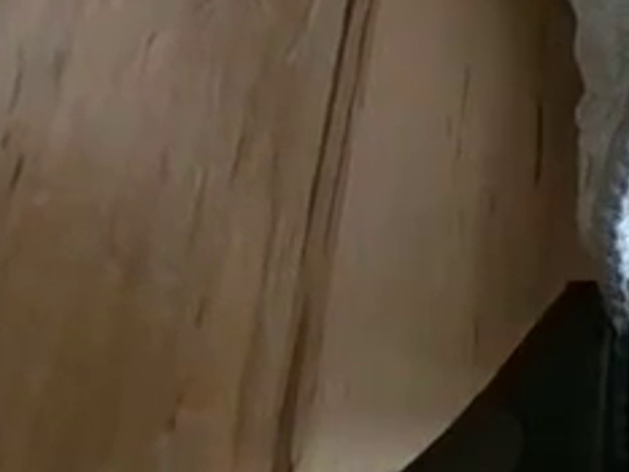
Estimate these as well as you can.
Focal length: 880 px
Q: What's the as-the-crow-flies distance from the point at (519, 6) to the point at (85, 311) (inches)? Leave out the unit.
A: 2.6
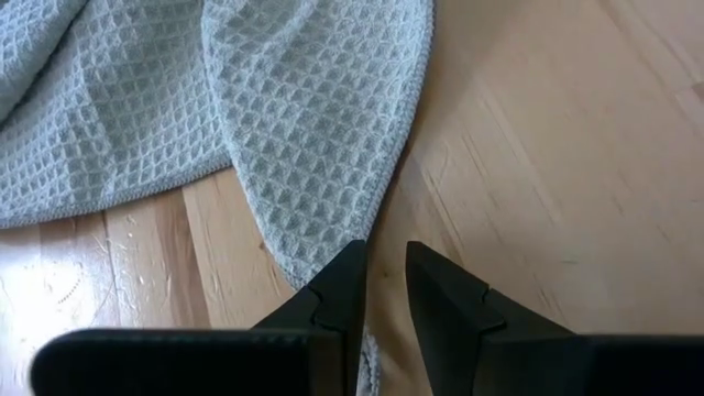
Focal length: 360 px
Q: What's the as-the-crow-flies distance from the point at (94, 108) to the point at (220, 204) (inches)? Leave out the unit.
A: 3.2
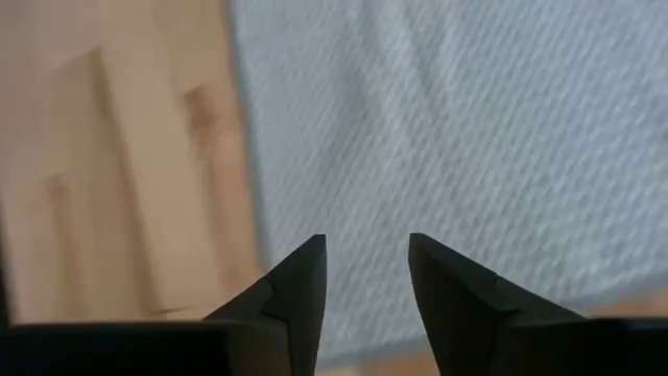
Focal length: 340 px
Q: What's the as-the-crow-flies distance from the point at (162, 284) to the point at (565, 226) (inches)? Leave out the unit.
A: 7.8
